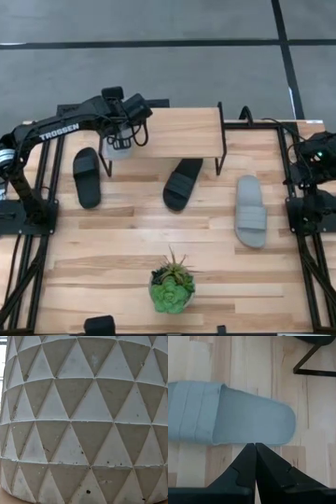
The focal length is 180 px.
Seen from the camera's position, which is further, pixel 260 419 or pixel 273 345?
pixel 273 345

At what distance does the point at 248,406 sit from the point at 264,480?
0.755 feet

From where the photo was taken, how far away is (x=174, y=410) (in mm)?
253

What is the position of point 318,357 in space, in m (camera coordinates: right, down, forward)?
(0.132, -0.125, 0.376)

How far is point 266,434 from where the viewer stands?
305 mm

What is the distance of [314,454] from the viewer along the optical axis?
337mm

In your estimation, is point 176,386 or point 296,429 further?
point 296,429

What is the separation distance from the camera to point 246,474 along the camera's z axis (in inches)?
2.65

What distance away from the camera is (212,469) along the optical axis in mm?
298

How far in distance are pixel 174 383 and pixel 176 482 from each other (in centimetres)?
15.9

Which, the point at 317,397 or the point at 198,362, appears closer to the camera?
the point at 198,362

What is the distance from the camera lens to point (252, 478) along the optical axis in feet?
0.214

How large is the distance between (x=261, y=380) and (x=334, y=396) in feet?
0.479

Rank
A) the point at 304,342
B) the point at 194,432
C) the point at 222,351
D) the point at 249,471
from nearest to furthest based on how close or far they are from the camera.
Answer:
1. the point at 249,471
2. the point at 194,432
3. the point at 222,351
4. the point at 304,342

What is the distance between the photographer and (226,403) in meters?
0.294

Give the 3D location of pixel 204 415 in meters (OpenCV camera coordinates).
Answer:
(-0.065, -0.007, 0.249)

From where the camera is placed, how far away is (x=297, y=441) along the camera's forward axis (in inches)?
13.20

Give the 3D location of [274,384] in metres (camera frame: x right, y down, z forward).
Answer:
(0.042, -0.067, 0.347)

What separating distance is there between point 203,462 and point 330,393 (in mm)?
270

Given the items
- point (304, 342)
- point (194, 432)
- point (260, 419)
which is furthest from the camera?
point (304, 342)

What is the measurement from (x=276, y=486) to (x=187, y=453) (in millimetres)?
258

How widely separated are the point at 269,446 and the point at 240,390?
11.2cm

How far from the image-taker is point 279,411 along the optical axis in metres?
0.316
